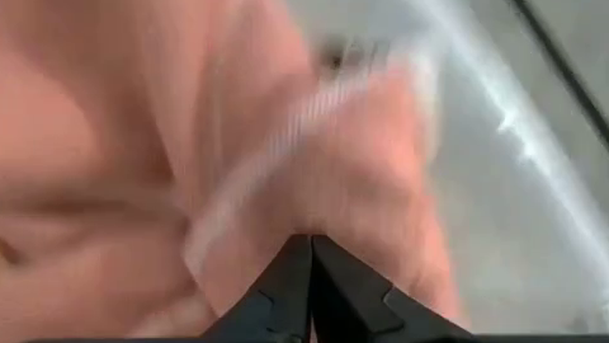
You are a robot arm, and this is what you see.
(1) In this picture, how far from the camera is point (353, 299)? A rough figure will do.
Solution: Maybe 0.07m.
(2) distance from point (353, 299) to point (38, 214)? A rough figure will do.
Solution: Just about 0.12m.
(3) Estimate the distance from the camera to point (124, 107). A rough figure will do.
Solution: Point (124, 107) sits about 0.14m away.
(4) From this vantage point, how far off is point (267, 301)? A rough figure will do.
Solution: Depth: 0.07m.
(5) Estimate depth: point (123, 188). A rough figure will do.
Solution: The camera is 0.14m from point (123, 188).
